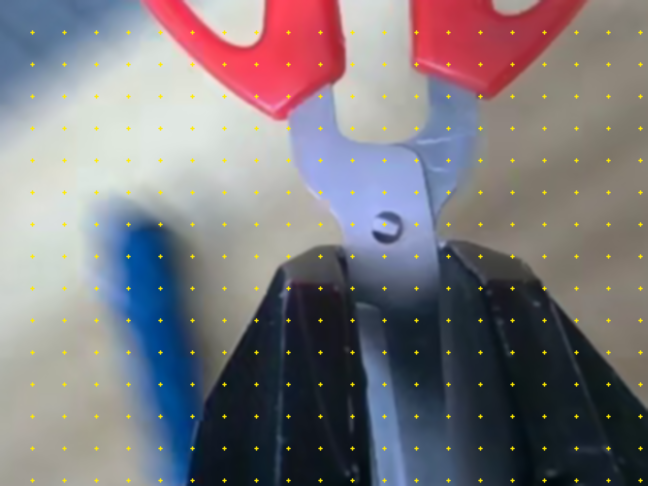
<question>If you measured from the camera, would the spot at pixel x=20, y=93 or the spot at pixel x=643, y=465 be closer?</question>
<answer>Going with the spot at pixel x=643, y=465.</answer>
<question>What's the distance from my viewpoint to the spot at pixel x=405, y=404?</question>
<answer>It's 9.8 centimeters away.</answer>
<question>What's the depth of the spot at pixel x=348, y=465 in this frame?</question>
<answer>Looks like 6.6 centimeters.</answer>
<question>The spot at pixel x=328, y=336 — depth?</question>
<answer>7.9 centimeters.</answer>
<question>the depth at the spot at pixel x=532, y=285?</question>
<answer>8.6 centimeters or so.</answer>
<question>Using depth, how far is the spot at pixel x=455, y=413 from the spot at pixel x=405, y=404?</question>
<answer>Approximately 0.8 centimeters.</answer>
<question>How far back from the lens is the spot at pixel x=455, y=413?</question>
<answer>It's 9.3 centimeters away.</answer>
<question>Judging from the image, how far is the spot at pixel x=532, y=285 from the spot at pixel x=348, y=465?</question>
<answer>About 3.2 centimeters, straight-line.</answer>
